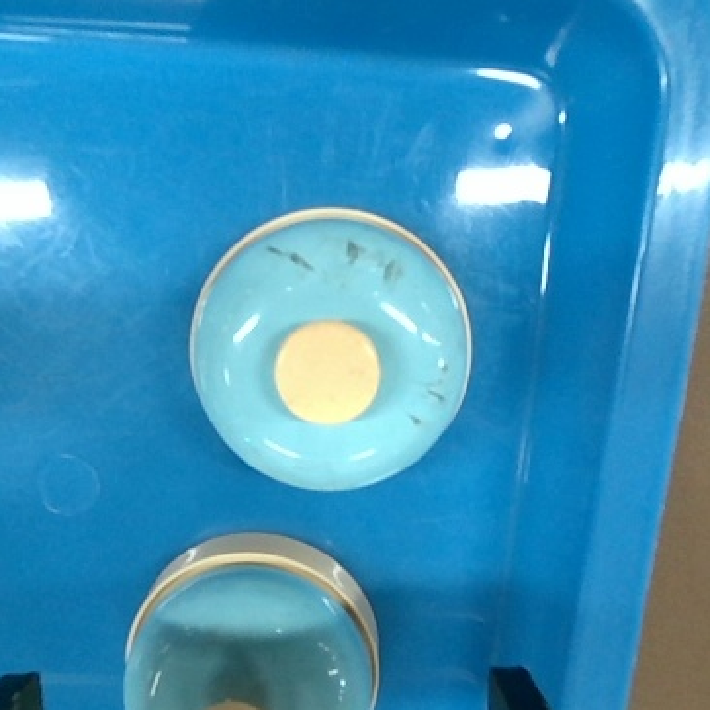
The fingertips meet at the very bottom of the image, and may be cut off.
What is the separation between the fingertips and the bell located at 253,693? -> 0.3 cm
